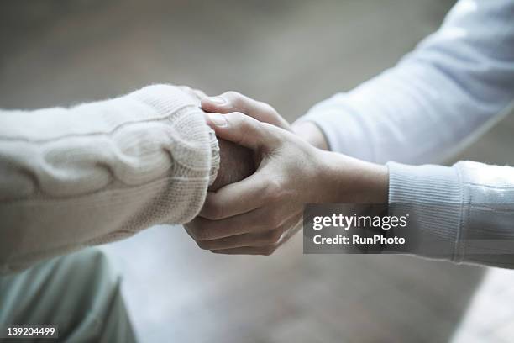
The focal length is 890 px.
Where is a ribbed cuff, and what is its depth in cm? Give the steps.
Position in the image: (428, 206)
Edges: (411, 166), (452, 260)
Size in pixels = √((452 - 411)² + (260 - 166)²) = 103 px
True size ≈ 9.0 cm
Depth = focal length · true size / size in pixels = 890 · 9.0 / 103 = 77.8 cm
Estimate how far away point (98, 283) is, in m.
0.790
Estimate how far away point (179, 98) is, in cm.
71.9
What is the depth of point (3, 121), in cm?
61.5
